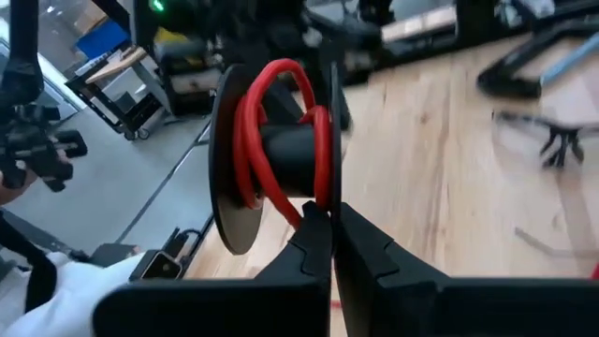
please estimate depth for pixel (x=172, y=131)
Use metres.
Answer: 3.155 metres
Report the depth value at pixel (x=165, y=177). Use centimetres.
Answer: 249.1 centimetres
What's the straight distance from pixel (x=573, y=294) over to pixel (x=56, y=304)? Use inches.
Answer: 25.8 inches
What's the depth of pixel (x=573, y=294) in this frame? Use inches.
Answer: 1.3 inches
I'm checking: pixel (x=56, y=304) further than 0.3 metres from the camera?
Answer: yes
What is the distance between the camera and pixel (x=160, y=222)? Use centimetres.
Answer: 204.1 centimetres
